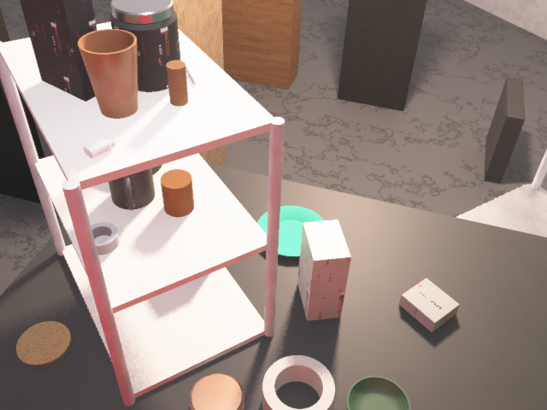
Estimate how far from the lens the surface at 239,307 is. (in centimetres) Approx. 103.3 cm
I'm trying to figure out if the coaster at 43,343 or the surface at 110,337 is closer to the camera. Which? The surface at 110,337
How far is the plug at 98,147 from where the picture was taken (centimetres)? Approx. 63.9 cm
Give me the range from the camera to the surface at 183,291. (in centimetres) Approx. 105.7 cm
